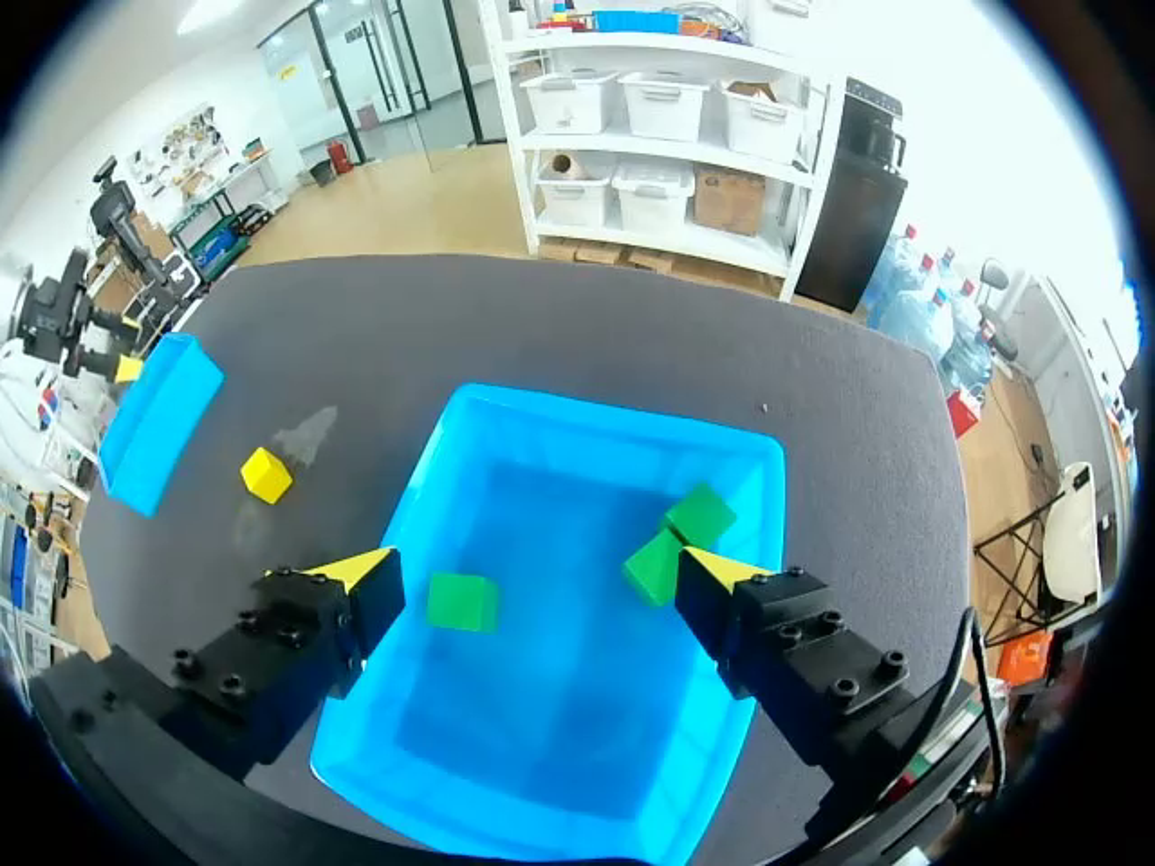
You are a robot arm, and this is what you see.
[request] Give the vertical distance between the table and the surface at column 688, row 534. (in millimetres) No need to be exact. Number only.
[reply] 38
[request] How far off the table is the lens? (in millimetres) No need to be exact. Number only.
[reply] 224
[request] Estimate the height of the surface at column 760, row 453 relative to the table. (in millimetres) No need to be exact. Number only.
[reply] 68
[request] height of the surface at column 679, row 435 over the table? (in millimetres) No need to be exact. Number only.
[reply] 70
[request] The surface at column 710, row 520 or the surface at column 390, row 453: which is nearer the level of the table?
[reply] surface at column 390, row 453
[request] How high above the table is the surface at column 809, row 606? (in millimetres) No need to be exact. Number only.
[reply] 142
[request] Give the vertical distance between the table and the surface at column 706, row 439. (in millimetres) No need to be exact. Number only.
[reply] 70
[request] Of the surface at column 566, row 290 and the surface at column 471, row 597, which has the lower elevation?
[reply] surface at column 566, row 290
